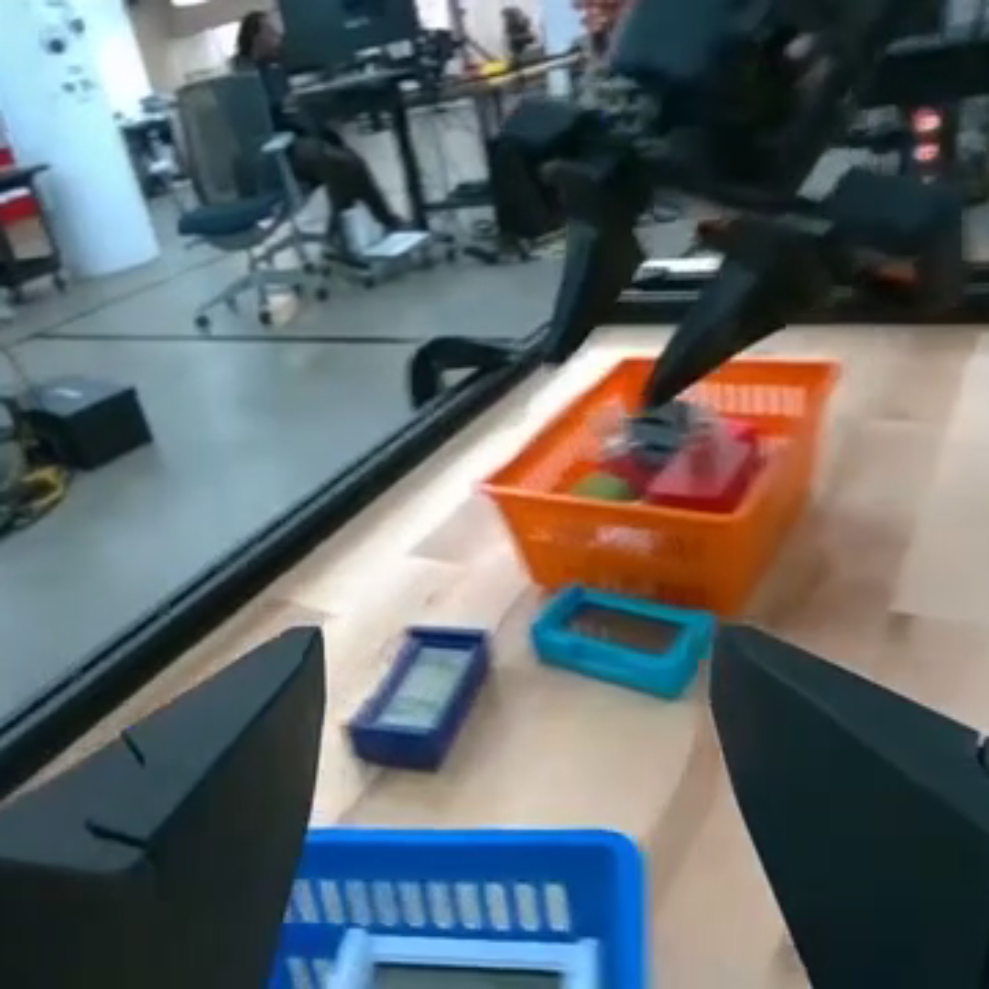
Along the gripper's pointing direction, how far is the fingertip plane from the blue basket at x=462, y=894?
The forward offset of the blue basket at x=462, y=894 from the gripper's fingertips along the gripper's axis is 0.071 m.

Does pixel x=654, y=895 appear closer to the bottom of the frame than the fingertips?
Yes.

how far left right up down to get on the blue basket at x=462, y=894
Aligning the claw with the blue basket at x=462, y=894 in the gripper frame takes 0.005 m to the left and 0.105 m down.

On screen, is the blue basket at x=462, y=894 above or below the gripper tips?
In the 2D image, the blue basket at x=462, y=894 is below the gripper tips.

